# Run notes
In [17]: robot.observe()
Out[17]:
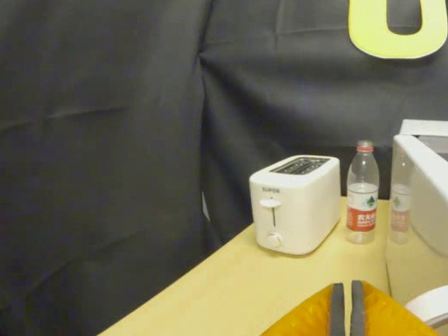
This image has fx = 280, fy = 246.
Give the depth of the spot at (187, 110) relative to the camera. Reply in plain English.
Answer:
Relative to the camera, the spot at (187, 110) sits at a depth of 92.5 cm.
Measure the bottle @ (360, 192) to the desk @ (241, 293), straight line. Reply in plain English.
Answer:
The 3D distance between the bottle @ (360, 192) and the desk @ (241, 293) comes to 32.4 cm.
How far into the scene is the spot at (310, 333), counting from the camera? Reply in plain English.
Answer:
Relative to the camera, the spot at (310, 333) sits at a depth of 9.2 cm.
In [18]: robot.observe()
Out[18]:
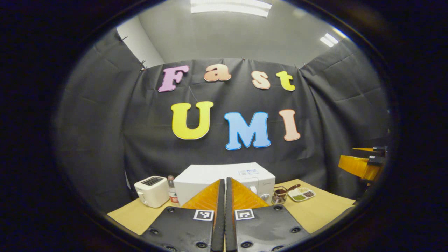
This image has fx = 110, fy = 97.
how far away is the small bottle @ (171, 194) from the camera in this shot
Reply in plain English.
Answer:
The camera is separated from the small bottle @ (171, 194) by 47.8 cm.
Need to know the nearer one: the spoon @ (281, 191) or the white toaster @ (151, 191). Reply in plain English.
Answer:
The spoon @ (281, 191) and the white toaster @ (151, 191) differ in depth, and the closer of them is the white toaster.
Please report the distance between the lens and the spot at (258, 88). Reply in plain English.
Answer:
From the lens, the spot at (258, 88) is about 96.7 cm away.
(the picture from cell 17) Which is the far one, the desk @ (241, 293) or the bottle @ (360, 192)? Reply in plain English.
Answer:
Between the bottle @ (360, 192) and the desk @ (241, 293), the one that lies farther from the camera is the bottle.
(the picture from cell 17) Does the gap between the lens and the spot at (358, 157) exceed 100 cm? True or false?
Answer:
False.
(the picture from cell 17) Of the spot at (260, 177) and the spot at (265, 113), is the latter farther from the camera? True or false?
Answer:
True.
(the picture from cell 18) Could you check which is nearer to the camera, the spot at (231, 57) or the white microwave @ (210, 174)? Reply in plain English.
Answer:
Comparing the spot at (231, 57) with the white microwave @ (210, 174), the nearer to the camera is the white microwave @ (210, 174).
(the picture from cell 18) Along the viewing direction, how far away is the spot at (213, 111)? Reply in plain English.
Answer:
The depth of the spot at (213, 111) is 88.9 cm.
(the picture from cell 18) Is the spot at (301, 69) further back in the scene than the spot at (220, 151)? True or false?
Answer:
True.
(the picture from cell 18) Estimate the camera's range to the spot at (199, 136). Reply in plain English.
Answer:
The spot at (199, 136) sits 82.7 cm from the camera.
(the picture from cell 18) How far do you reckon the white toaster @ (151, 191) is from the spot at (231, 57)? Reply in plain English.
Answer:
As the crow flies, the white toaster @ (151, 191) to the spot at (231, 57) is 291.2 cm.
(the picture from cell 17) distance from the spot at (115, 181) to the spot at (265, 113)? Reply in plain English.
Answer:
A string stretched from the spot at (115, 181) to the spot at (265, 113) would measure 51.7 cm.
